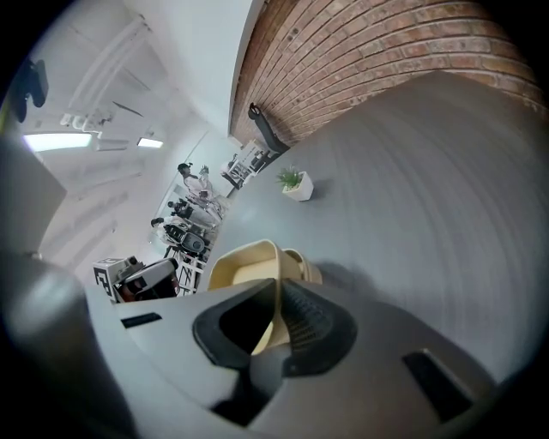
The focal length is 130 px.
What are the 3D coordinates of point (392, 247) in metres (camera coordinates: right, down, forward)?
(0.139, 0.039, 0.125)

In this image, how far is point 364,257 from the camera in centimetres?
14.6

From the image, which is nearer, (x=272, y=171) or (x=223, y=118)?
(x=272, y=171)

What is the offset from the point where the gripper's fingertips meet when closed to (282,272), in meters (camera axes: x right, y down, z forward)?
(0.011, 0.000, 0.009)

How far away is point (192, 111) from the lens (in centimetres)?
307.4

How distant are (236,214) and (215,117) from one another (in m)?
3.185

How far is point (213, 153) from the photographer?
395.2 cm

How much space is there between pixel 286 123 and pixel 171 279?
1.672m

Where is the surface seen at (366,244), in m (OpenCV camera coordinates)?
(0.118, 0.039, 0.152)

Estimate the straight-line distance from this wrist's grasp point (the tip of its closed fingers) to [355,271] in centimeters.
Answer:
11.5

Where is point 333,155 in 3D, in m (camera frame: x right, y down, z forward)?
(0.142, -0.157, 0.304)

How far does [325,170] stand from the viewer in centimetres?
29.6

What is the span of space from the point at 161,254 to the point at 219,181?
398.0 cm

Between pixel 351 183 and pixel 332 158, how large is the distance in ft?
0.391

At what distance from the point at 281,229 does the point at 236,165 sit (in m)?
2.749

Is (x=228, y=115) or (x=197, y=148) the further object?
(x=197, y=148)

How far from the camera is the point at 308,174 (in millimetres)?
340

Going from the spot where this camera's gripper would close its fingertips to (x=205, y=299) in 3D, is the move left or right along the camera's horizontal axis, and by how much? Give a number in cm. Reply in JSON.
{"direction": "left", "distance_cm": 3.4}

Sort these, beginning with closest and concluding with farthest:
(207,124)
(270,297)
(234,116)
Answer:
(270,297) → (234,116) → (207,124)

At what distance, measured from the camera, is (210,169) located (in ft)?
13.622

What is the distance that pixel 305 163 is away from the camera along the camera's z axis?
384 millimetres

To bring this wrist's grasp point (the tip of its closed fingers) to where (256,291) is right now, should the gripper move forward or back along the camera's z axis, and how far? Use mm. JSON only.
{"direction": "back", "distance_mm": 26}

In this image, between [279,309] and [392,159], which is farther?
[392,159]

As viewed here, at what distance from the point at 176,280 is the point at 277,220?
26.9 cm

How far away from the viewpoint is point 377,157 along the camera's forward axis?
0.659 ft

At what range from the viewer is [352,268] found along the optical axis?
0.490 feet

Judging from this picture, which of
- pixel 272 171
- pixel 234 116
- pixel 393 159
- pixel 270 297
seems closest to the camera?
pixel 270 297
